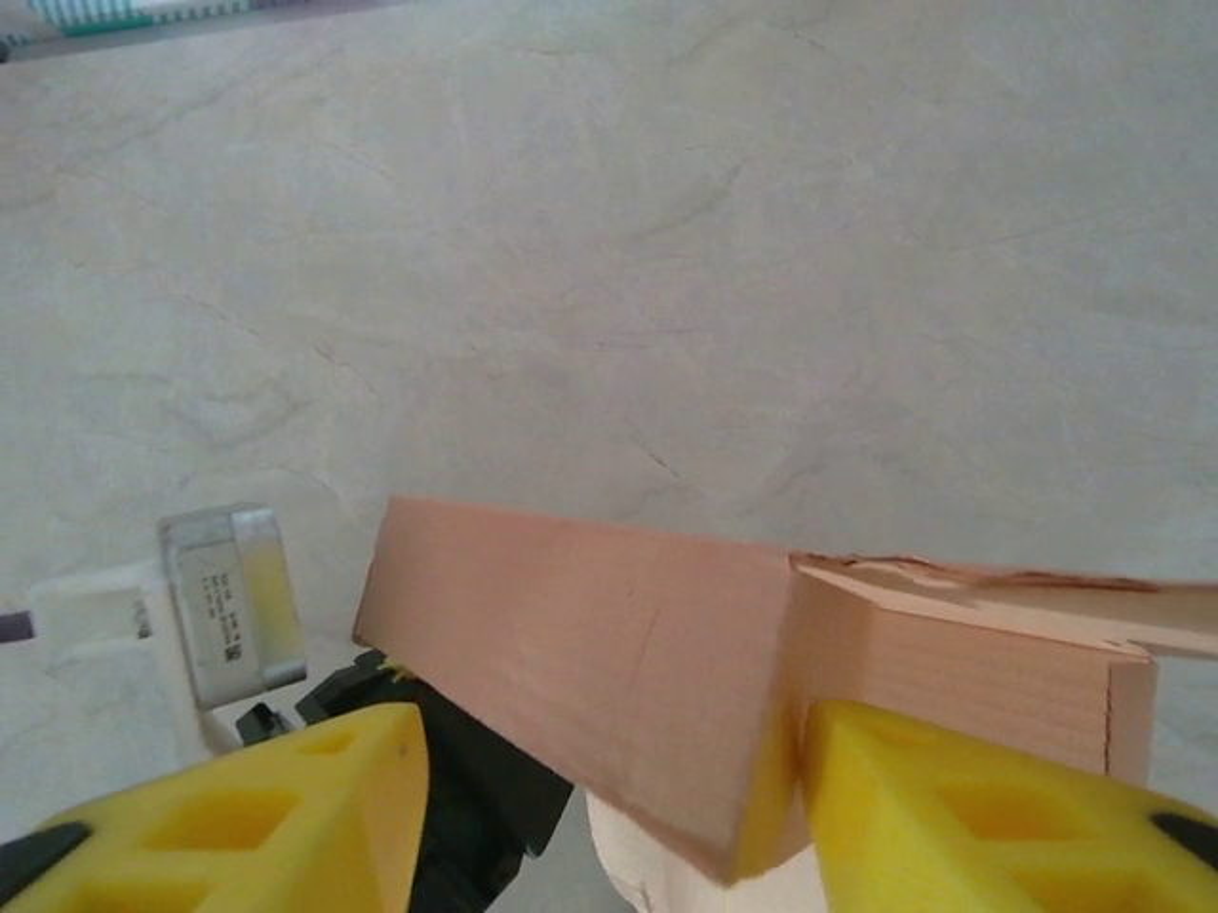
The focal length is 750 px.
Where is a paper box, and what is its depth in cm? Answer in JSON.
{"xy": [653, 664], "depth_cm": 10.3}
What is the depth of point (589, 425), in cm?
33.8
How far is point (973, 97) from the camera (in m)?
0.315
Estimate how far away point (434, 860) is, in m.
0.172
